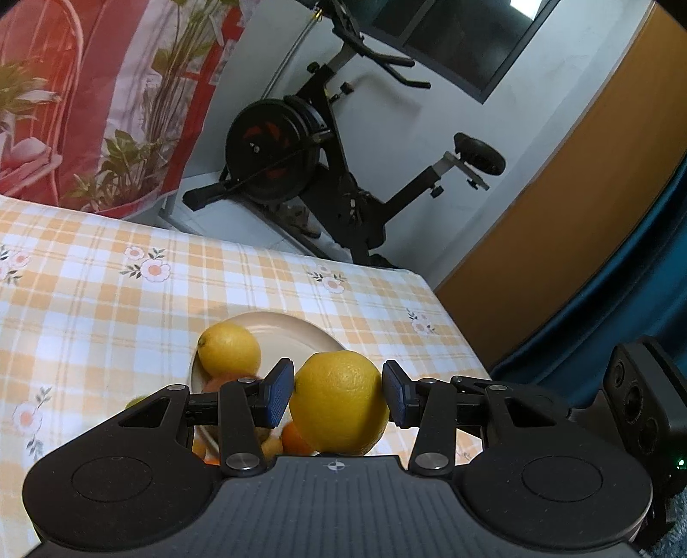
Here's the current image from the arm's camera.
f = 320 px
<question>The exercise bike @ (309, 172) vs the spot at (403, 312): how much deeper into the scene is the first in cm?</question>
<answer>67.8</answer>
<question>I wonder if the plate @ (301, 331) is further away from the camera than the checked orange tablecloth @ (107, 309). (Y/N)</question>
<answer>Y</answer>
<question>Less than 9cm between the lens and the big yellow lemon @ (339, 404)? (Y/N)</question>
<answer>N</answer>
<question>which is nearer, the spot at (230, 245) or the spot at (234, 445)</question>
<answer>spot at (234, 445)</answer>
<question>Camera distance of the spot at (349, 191) in cm?</question>
<answer>102.3</answer>
